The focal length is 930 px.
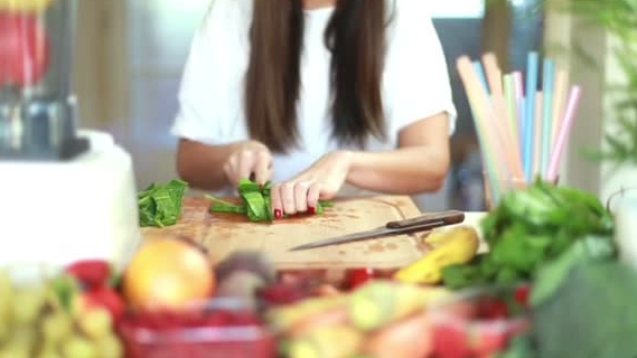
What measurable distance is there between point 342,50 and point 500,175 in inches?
34.1

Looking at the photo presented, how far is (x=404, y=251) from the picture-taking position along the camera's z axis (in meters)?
1.08

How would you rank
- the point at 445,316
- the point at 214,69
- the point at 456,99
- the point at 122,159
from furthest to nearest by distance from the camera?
the point at 456,99
the point at 214,69
the point at 122,159
the point at 445,316

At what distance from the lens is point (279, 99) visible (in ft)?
5.98

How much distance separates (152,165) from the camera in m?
3.61

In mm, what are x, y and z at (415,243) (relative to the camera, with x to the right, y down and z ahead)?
(117, 77, 1116)

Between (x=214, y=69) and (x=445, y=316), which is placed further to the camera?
(x=214, y=69)

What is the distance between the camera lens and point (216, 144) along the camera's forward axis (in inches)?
72.5

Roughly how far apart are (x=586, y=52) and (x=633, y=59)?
0.05 metres

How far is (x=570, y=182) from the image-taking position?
2.15 meters

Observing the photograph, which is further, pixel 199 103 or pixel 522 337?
pixel 199 103

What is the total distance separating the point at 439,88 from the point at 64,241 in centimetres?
118

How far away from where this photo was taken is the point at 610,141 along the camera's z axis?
31.4 inches

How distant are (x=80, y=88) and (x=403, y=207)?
2356 mm

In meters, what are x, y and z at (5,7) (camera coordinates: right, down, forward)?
(-0.28, -0.15, 0.82)

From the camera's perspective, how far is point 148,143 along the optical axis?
3.61m

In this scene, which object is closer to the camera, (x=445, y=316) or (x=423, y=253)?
(x=445, y=316)

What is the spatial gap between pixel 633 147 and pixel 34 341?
50cm

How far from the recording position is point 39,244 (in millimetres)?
782

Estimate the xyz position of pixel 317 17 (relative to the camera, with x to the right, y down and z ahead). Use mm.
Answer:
(-2, -330, 1892)

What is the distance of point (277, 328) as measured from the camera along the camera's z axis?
25.9 inches

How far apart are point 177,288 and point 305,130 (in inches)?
47.2

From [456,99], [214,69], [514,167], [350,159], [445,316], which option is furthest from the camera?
[456,99]
